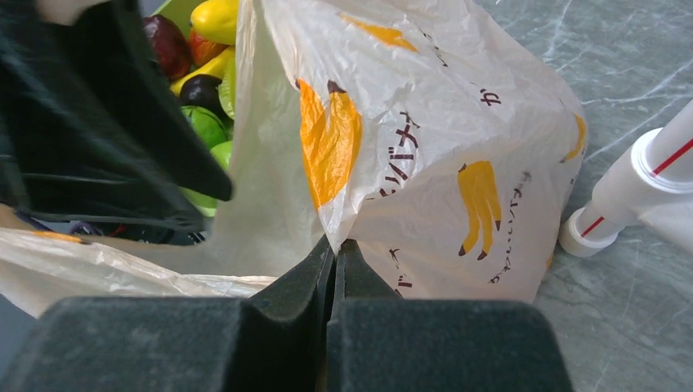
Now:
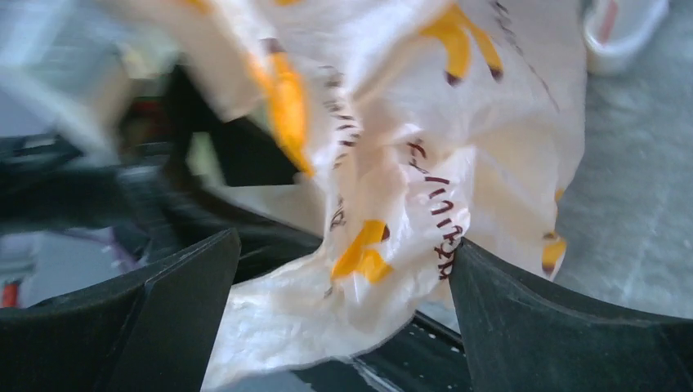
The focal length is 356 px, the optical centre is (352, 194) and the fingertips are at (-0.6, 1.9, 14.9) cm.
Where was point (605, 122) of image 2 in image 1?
[569, 293]
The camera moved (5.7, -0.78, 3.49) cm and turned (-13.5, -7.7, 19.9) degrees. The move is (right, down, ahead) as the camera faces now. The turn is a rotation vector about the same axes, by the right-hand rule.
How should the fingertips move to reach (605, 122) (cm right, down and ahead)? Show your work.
In image 1: (569, 293)
Lens distortion: small
Corrected for the turn = (569, 293) rotated by (13.5, 7.7, -19.9) degrees = (645, 119)
Parallax in x = 645 − 605 = 40 px
Pixels from centre = 645 − 352 = 293 px
Depth = (focal length × move right − pixels from centre × move ahead) / parallax = (356 × 5.7 − 293 × 3.49) / 40 = (2029.2 − 1022.57) / 40 = 1006.63 / 40 = 25.2 cm
Right of the camera ≈ 18.2 cm
Down from the camera ≈ -5.1 cm
Offset = (right, down, depth) − fingertips = (18.2, -5.1, 25.2) − (-0.6, 1.9, 14.9) = (18.8, -7.0, 10.3) cm
Between the fingers? no
